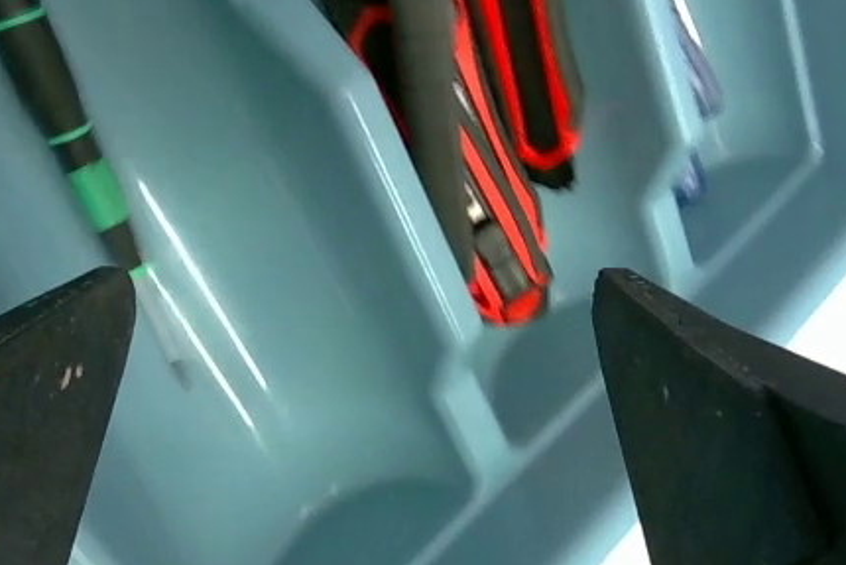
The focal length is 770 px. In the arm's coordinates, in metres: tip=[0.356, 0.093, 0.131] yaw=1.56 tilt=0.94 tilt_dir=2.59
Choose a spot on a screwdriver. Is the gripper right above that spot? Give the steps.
Screwdriver: at (6, 2)
Going straight down, the gripper lands at: (165, 215)
Gap right in the image ≈ -0.044 m
Gap up in the image ≈ 0.064 m
Image right, in the arm's axes = (cos(yaw), sin(yaw)) = (cos(1.56), sin(1.56)) = (0.011, 1.000)
Image up, in the arm's axes = (-sin(yaw), cos(yaw)) = (-1.000, 0.011)
Move = gap right × image right + gap up × image up = -0.044 × (0.011, 1.000) + 0.064 × (-1.000, 0.011) = (-0.064, -0.043) m
New position = tip + move = (0.356, 0.093) + (-0.064, -0.043) = (0.292, 0.050) m
Distance to move = √((-0.064)² + (-0.043)²) = 0.077 m
Lined up (within 0.02 m)? 0.077 ≥ 0.02, so no
